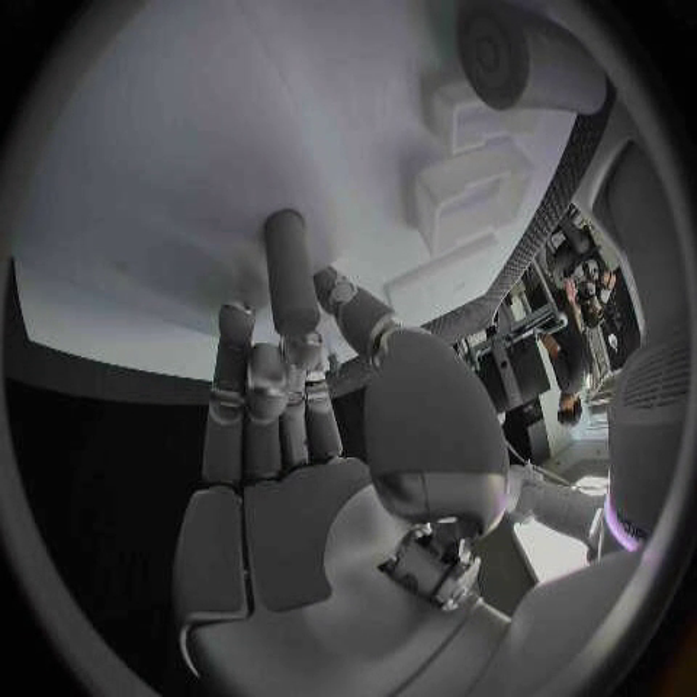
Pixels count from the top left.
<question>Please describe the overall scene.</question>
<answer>A grey robotic hand reaches towards a small cylinder at a pale tabletop, seen through a round wide-angle lens. Pale box-like items and a larger cylinder also rest on the table. A cluttered room with people is visible in the background on the right.</answer>
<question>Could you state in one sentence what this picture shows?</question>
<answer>The picture shows a robotic hand with its fingers near a small cylinder at a pale table holding several other objects.</answer>
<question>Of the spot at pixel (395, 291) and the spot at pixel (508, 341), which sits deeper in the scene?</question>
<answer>the spot at pixel (508, 341)</answer>
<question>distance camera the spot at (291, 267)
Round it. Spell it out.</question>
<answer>six centimetres</answer>
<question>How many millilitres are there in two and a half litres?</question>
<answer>2,500 millilitres</answer>
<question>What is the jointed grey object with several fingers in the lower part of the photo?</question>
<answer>It is a robotic hand.</answer>
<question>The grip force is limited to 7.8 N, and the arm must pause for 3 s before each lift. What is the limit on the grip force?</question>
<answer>7.8 N</answer>
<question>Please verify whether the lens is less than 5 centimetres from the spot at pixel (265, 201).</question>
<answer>nope</answer>
